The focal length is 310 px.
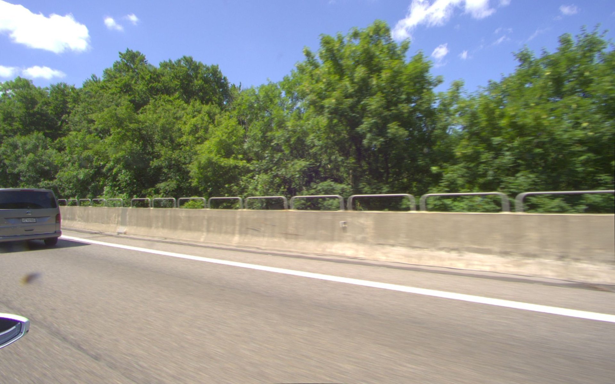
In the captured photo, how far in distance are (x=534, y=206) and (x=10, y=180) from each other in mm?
78597

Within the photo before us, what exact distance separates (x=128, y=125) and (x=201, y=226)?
17.9 metres

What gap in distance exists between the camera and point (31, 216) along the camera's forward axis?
986 cm

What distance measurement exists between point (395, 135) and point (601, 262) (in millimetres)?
7501

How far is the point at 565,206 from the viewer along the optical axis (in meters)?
9.32

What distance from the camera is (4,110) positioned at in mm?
45183

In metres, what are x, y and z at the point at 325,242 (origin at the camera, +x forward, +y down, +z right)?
(8.53, 1.16, 0.47)

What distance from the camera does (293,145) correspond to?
15451 millimetres

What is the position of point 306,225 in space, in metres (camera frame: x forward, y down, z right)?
(8.92, 0.75, -0.06)

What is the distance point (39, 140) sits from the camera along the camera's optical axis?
138 ft

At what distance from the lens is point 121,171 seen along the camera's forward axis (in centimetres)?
2697

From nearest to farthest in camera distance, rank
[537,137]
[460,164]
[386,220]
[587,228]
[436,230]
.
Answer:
[587,228], [436,230], [386,220], [537,137], [460,164]

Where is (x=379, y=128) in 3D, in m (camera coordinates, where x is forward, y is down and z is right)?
(13.83, -2.96, 3.15)

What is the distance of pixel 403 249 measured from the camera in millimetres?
7379

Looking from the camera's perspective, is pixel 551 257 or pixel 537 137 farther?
pixel 537 137

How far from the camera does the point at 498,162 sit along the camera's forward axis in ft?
34.9

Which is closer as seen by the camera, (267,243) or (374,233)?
(374,233)

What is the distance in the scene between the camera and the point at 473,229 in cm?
664

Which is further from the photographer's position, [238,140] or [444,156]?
[238,140]

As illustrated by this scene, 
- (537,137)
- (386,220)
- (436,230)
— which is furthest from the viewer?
(537,137)

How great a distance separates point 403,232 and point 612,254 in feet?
11.9

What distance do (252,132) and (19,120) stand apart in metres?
46.8

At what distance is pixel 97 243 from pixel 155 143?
16.3 m
